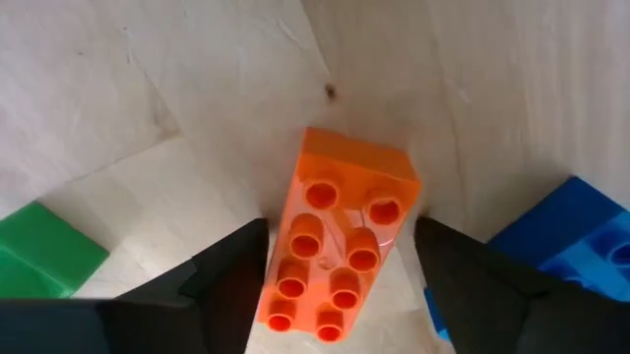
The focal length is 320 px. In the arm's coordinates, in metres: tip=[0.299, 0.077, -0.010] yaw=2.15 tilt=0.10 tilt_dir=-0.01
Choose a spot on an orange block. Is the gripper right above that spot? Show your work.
Orange block: pixel (340, 241)
Going straight down, the gripper lands at: (347, 235)
Gap right in the picture ≈ -0.003 m
Gap up in the picture ≈ 0.009 m
Picture right, in the arm's axes = (cos(yaw), sin(yaw)) = (cos(2.15), sin(2.15)) = (-0.547, 0.837)
Picture up, in the arm's axes = (-sin(yaw), cos(yaw)) = (-0.837, -0.547)
Move = gap right × picture right + gap up × picture up = -0.003 × (-0.547, 0.837) + 0.009 × (-0.837, -0.547) = (-0.006, -0.007) m
Goal = tip + move = (0.299, 0.077) + (-0.006, -0.007) = (0.293, 0.070) m
Length of the move = √((-0.006)² + (-0.007)²) = 0.009 m
Lined up (within 0.02 m)? 0.009 < 0.02, so yes
